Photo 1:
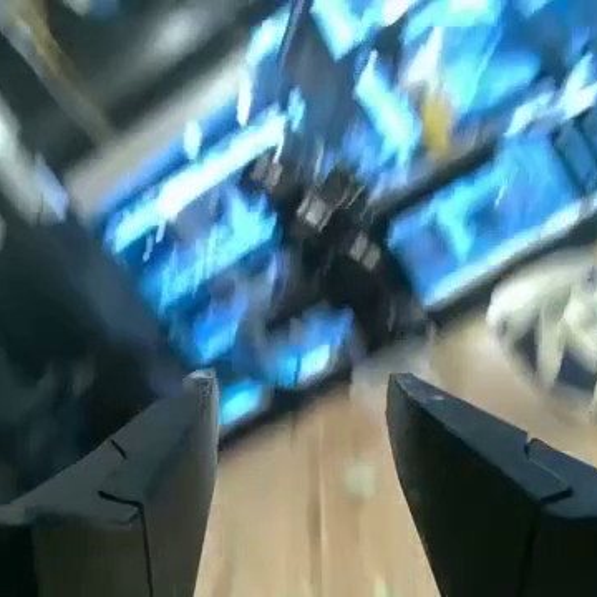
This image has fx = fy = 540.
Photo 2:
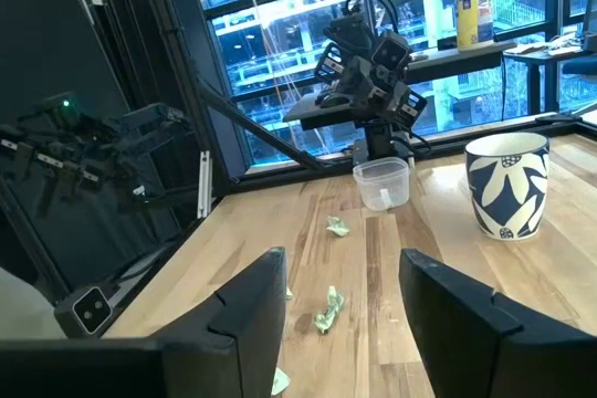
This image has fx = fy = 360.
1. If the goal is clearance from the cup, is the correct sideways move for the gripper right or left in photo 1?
left
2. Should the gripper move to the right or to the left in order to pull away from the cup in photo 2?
left
